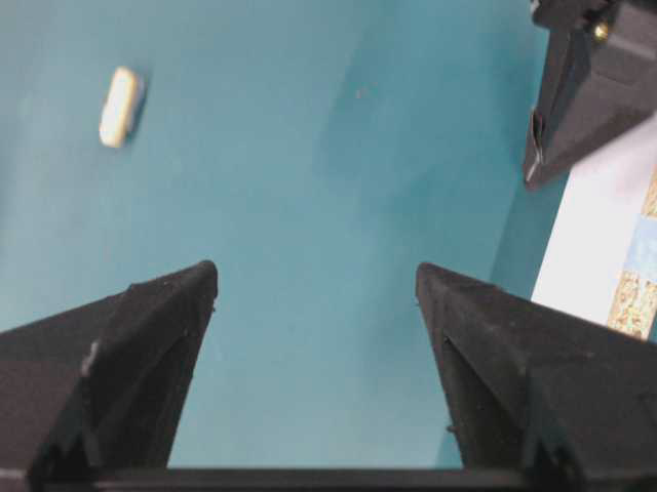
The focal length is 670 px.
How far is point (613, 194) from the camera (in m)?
0.250
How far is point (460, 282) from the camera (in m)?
0.130
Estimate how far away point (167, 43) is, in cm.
22.6
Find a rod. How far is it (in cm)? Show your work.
Location: (122, 107)
Edges: (111, 147), (134, 70)
Size in the image = sqrt((134 - 111)^2 + (147 - 70)^2) = 80 px
Physical size ≈ 2.6 cm
Distance from the camera = focal length * physical size / size in the image = 670 * 2.6 / 80 = 21.8 cm
